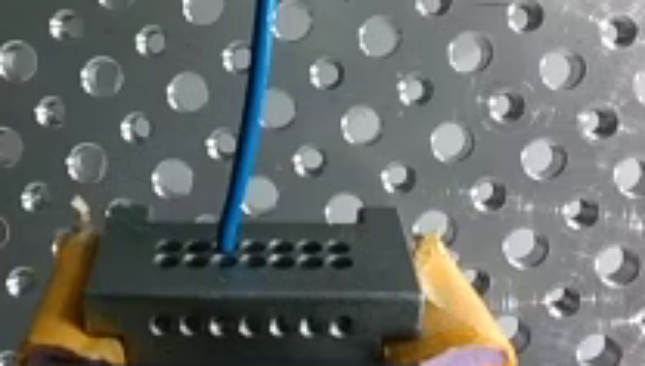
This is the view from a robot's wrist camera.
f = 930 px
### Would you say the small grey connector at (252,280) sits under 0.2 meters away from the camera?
yes

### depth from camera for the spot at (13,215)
0.210 meters

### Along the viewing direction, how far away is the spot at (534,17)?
0.210 meters

